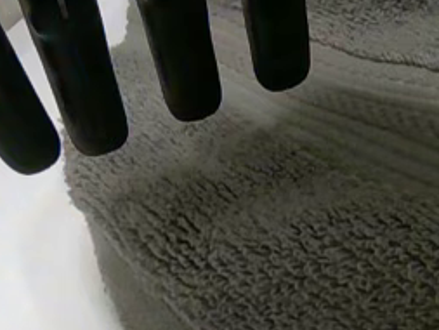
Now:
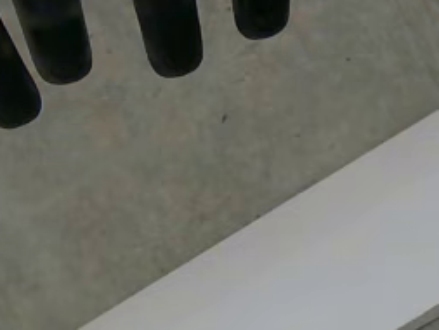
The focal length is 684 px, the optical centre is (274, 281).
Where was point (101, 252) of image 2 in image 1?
out of view
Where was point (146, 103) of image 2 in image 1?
out of view
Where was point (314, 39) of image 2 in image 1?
out of view
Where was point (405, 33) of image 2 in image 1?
out of view
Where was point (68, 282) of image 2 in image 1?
out of view
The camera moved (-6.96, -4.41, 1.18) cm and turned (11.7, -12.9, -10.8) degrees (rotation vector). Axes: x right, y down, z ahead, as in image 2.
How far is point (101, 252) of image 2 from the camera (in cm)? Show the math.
In image 1: out of view, so can't triangulate
Depth ~ 65.6 cm
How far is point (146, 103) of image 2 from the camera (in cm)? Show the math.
In image 1: out of view, so can't triangulate
Depth ~ 62.4 cm
